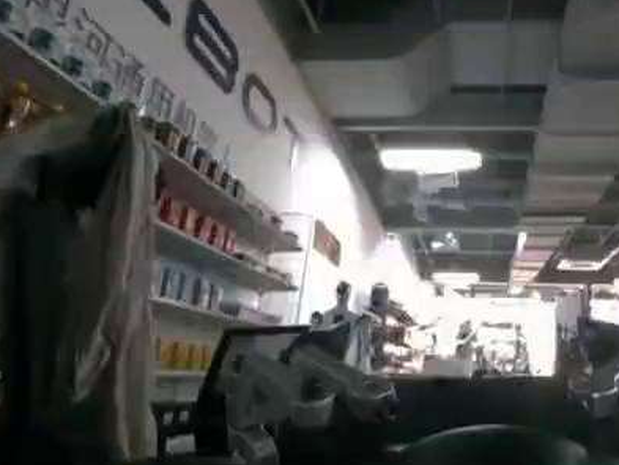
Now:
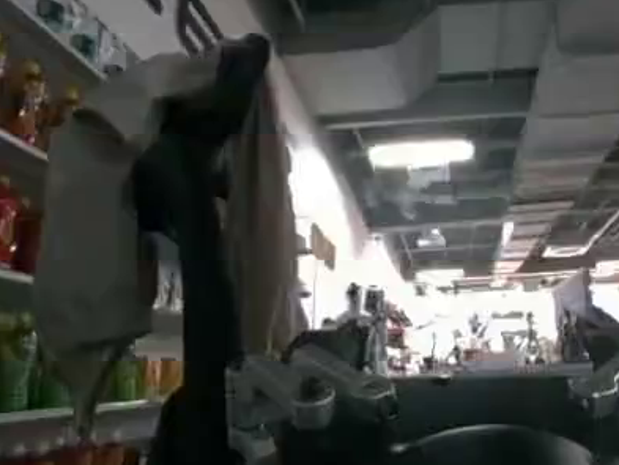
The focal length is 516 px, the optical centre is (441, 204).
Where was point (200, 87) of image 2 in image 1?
moved
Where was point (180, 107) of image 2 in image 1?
moved
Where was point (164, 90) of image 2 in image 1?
moved
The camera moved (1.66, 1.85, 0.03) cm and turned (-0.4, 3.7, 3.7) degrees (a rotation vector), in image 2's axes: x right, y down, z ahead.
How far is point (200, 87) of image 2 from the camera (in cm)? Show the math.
Match in image 1: it moved, so can't triangulate
Depth by eye: about 25.4 cm
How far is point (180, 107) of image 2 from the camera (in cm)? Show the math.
Match in image 1: it moved, so can't triangulate
Depth by eye: about 25.0 cm
